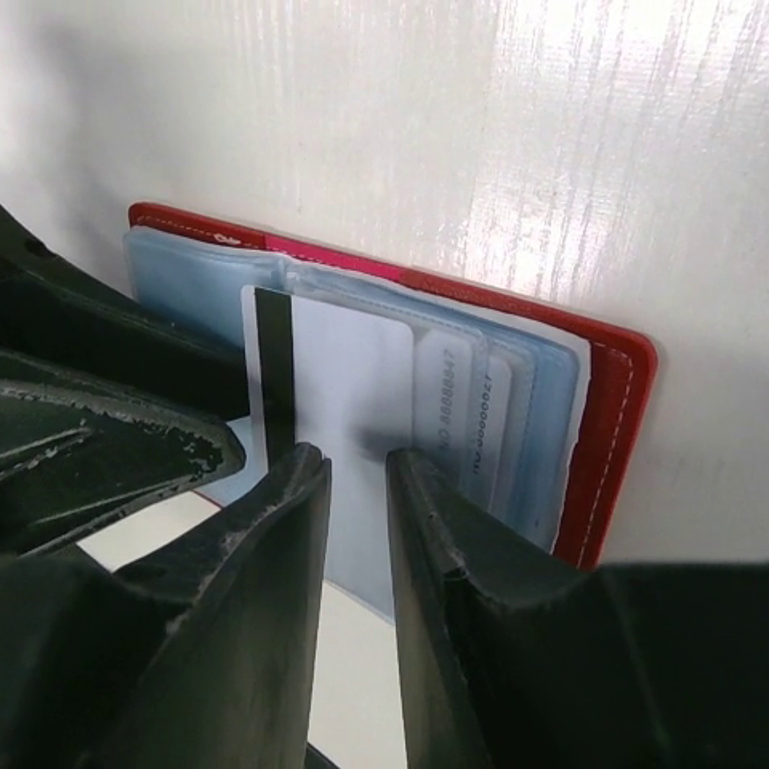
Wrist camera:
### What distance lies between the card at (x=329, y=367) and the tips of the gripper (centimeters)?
2.3 centimeters.

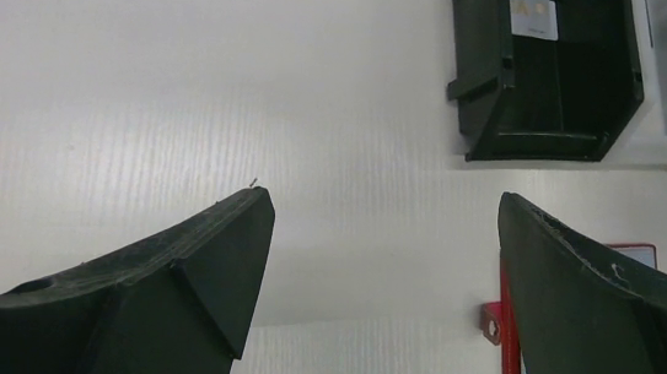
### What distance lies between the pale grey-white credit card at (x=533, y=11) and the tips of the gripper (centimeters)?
31.7 centimeters.

